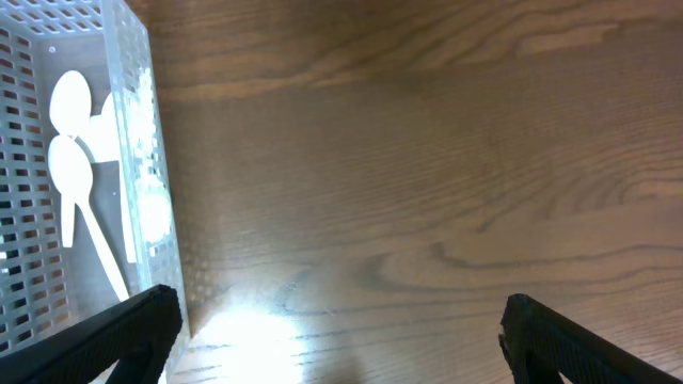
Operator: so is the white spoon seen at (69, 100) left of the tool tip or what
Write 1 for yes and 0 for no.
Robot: 1
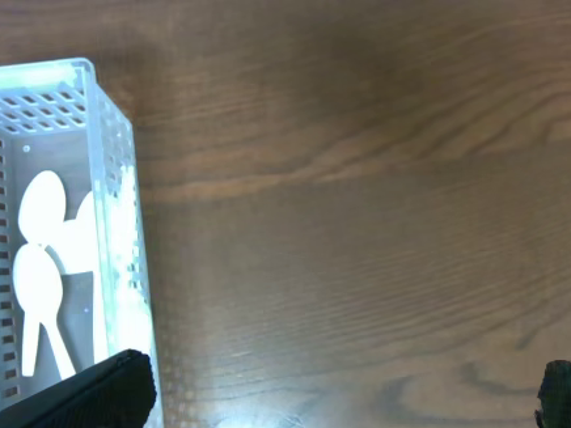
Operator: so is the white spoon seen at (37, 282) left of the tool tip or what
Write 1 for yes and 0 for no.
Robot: 1
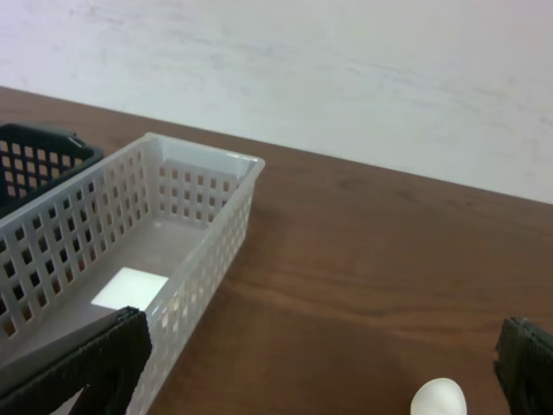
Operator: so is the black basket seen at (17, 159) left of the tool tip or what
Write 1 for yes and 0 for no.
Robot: 1
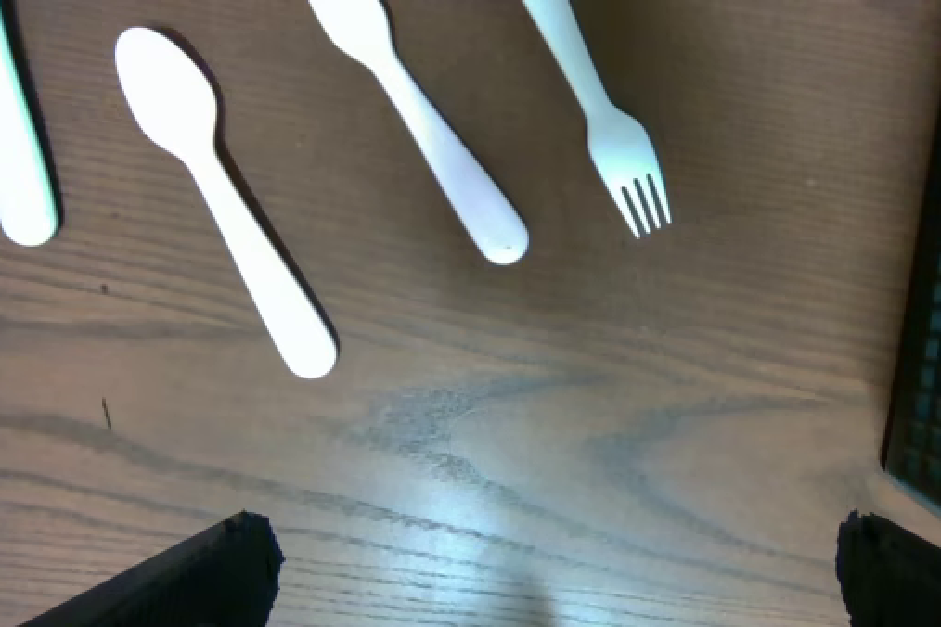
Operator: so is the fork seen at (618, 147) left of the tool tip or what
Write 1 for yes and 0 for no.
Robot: 0
